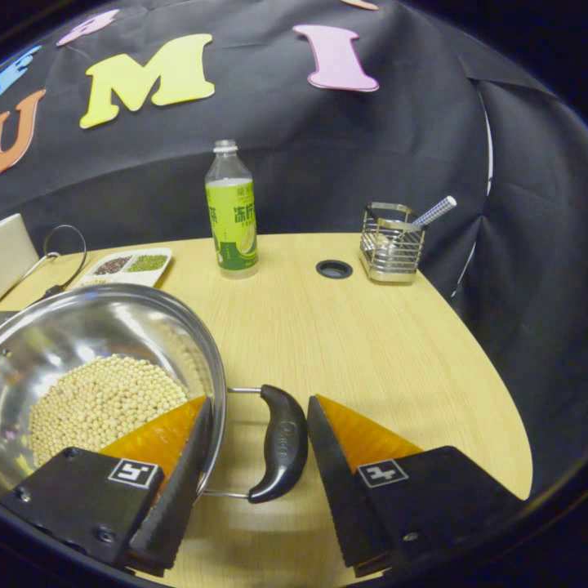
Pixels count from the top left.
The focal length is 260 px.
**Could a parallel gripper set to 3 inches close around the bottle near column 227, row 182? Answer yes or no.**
Yes.

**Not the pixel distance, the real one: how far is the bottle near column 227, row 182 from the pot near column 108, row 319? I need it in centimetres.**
22.4 centimetres.

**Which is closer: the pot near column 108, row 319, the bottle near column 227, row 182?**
The pot.

